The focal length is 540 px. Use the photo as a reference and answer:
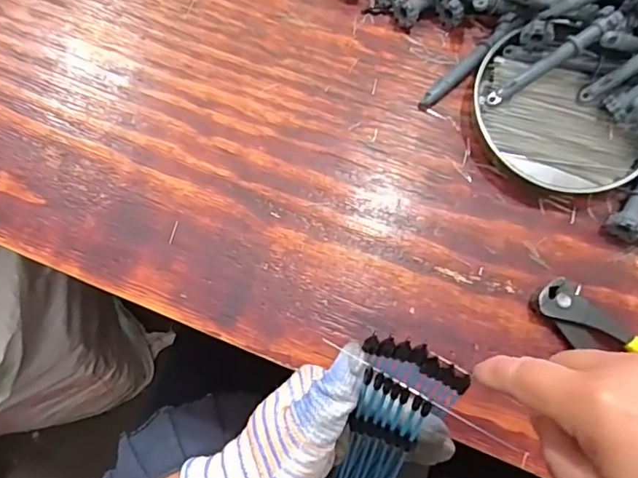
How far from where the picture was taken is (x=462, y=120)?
0.428m

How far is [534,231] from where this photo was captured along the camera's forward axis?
40.8 cm

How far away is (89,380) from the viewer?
0.840m

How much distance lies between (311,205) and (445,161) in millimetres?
106

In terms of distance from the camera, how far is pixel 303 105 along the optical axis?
0.418 meters

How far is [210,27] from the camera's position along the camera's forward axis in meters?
0.427

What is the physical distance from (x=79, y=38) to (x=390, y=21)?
0.246 meters

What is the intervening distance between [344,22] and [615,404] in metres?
0.341

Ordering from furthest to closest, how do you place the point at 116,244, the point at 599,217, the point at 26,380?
the point at 26,380, the point at 599,217, the point at 116,244

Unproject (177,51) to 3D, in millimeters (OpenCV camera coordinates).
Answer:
(-112, -146, 418)

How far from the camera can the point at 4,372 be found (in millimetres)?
643

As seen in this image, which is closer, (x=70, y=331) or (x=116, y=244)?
(x=116, y=244)

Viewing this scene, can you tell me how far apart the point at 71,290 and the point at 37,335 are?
0.081 meters

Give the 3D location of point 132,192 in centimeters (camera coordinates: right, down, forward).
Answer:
(-13.8, -3.4, 38.8)

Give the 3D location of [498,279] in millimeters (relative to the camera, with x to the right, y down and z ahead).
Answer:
(124, 29, 397)

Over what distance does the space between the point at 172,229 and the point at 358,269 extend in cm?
13.6

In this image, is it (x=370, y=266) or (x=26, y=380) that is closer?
(x=370, y=266)

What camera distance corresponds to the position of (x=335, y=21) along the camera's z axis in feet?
1.440

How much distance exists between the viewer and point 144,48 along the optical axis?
41.9 centimetres

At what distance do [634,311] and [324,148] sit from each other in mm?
244

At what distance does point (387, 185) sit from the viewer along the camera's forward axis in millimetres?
409

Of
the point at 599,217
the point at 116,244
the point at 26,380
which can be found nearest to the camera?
the point at 116,244

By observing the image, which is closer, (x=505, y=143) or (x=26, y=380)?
(x=505, y=143)
